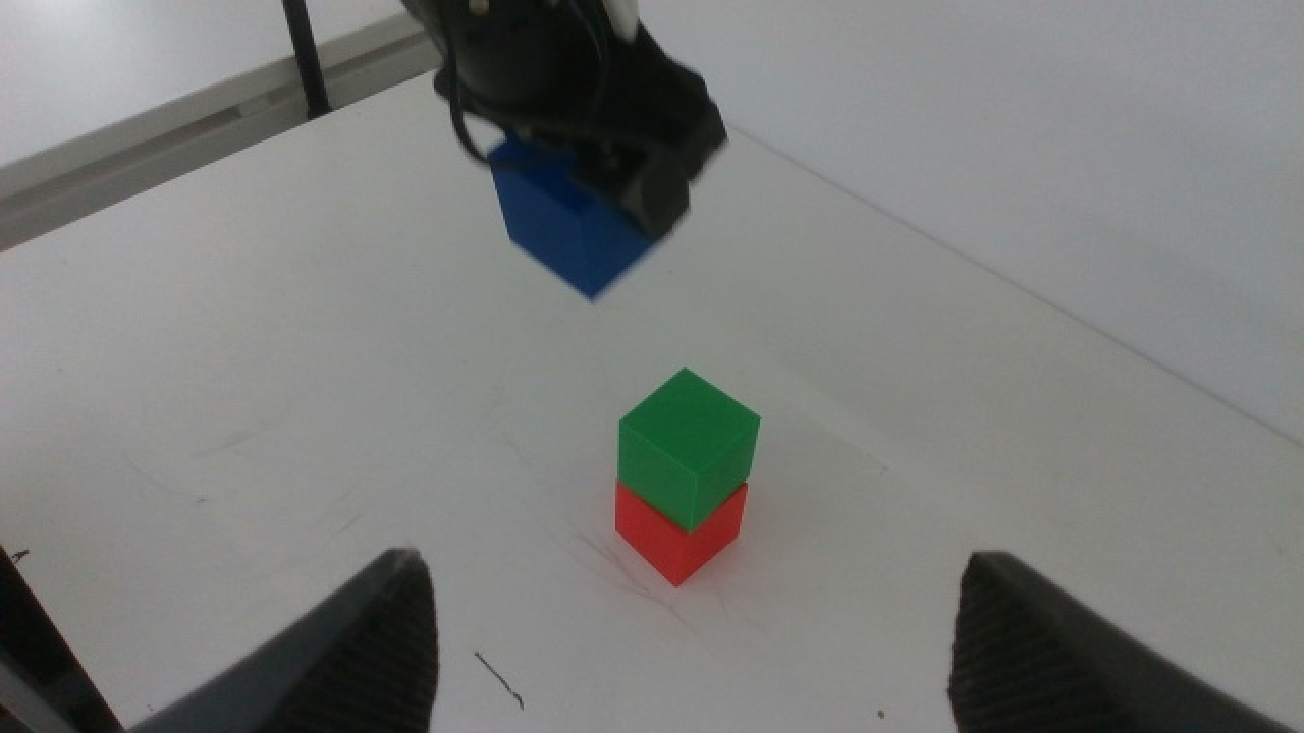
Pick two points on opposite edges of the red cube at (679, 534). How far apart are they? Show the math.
Physical size ≈ 6.4 cm
Endpoints: (620, 534), (736, 534)
Size in pixels = 736 − 620 = 116 px
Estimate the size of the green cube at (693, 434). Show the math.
Physical size ≈ 6.9 cm
Endpoints: (645, 500), (724, 394)
Size in pixels = √((724 − 645)² + (500 − 394)²) = 132 px
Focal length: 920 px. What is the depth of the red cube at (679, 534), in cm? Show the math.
Distance from the camera = focal length × physical size / size in pixels = 920 × 6.4 / 116 = 50.8 cm
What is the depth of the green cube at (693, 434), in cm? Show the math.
Distance from the camera = focal length × physical size / size in pixels = 920 × 6.9 / 132 = 48.1 cm
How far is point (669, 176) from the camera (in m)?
0.32
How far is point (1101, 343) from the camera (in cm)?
64.1
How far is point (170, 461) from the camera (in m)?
0.54
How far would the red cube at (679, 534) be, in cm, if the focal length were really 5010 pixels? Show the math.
Distance from the camera = focal length × physical size / size in pixels = 5010 × 6.4 / 116 = 276.4 cm
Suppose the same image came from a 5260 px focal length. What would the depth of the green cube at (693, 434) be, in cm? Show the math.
Distance from the camera = focal length × physical size / size in pixels = 5260 × 6.9 / 132 = 275.0 cm
